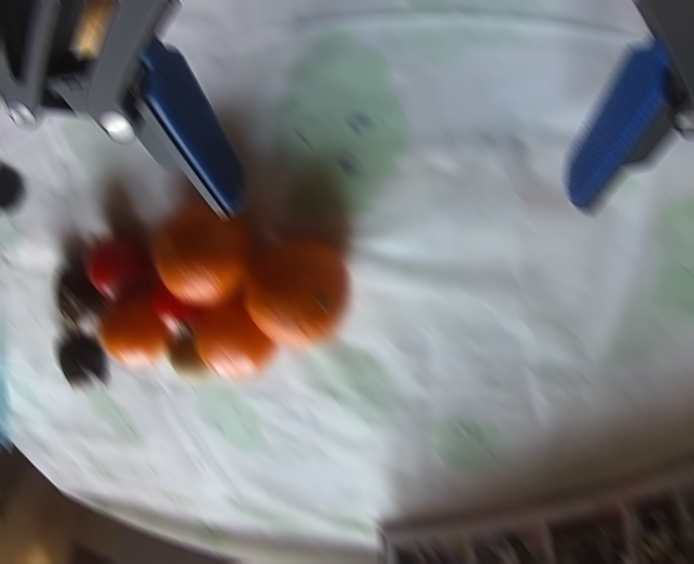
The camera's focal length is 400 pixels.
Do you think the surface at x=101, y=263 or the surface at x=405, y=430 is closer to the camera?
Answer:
surface at x=101, y=263
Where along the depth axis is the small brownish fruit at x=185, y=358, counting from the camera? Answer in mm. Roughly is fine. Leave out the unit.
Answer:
179
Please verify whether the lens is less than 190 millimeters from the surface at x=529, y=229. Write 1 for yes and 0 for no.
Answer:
1
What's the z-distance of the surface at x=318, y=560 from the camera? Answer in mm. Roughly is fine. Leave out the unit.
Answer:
365
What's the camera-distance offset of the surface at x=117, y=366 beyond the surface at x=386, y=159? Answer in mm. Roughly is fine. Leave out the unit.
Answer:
102
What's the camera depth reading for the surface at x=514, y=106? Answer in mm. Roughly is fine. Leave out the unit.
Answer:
114
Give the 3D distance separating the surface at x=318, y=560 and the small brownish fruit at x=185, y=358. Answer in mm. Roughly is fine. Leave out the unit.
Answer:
329
